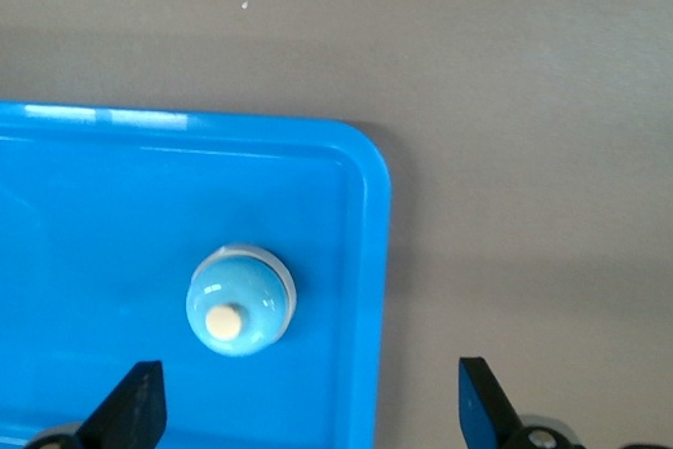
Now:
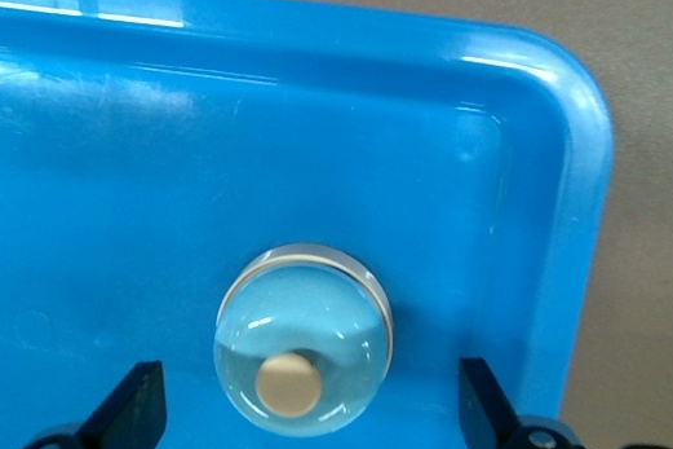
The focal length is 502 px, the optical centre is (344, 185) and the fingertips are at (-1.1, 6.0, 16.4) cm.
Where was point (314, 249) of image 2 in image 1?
[243, 246]
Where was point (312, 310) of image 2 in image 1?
[238, 281]
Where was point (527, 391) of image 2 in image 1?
[360, 322]
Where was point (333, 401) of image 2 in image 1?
[251, 331]
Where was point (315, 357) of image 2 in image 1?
[238, 307]
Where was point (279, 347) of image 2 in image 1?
[219, 302]
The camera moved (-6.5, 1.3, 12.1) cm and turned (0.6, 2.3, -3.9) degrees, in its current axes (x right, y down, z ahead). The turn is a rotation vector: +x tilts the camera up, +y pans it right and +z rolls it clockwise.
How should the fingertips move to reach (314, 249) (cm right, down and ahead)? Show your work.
Same point in image 1: (243, 246)
Lens distortion: small
With the camera's turn undone = (243, 246) rotated by (-0.6, -2.3, 3.9) degrees = (218, 244)
Shift in x = 218 - 314 = -96 px
Pixels from centre = 218 - 344 = -126 px
Depth = (focal length · move right - pixels from centre · move ahead) / shift = (502 · (-6.5) - (-126) · 12.1) / (-96) = (-3263 - (-1524.6)) / (-96) = -1738.4 / (-96) = 18.1 cm
Right of the camera = (x - centre x) · depth / focal length = (314 - 344) · 18.1 / 502 = -1.1 cm
Down from the camera = (y - centre y) · depth / focal length = (249 - 185) · 18.1 / 502 = 2.3 cm
From the fingertips = (right, down, depth) - fingertips = (-1.1, 2.3, 18.1) - (-1.1, 6.0, 16.4) = (0.0, -3.7, 1.7) cm
Between the fingers? no
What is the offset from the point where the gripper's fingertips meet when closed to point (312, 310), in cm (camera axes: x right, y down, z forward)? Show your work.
Same point in image 1: (238, 281)
Lens distortion: small
With the camera's turn undone = (238, 281) rotated by (-0.6, -2.3, 3.9) degrees = (210, 279)
Shift in x = 210 - 312 = -102 px
Pixels from centre = 210 - 344 = -134 px
Depth = (focal length · move right - pixels from centre · move ahead) / shift = (502 · (-6.5) - (-134) · 12.1) / (-102) = (-3263 - (-1621.4)) / (-102) = -1641.6 / (-102) = 16.1 cm
Right of the camera = (x - centre x) · depth / focal length = (312 - 344) · 16.1 / 502 = -1.0 cm
Down from the camera = (y - centre y) · depth / focal length = (310 - 185) · 16.1 / 502 = 4.0 cm
From the fingertips = (right, down, depth) - fingertips = (-1.0, 4.0, 16.1) - (-1.1, 6.0, 16.4) = (0.1, -2.0, -0.3) cm
Between the fingers? no
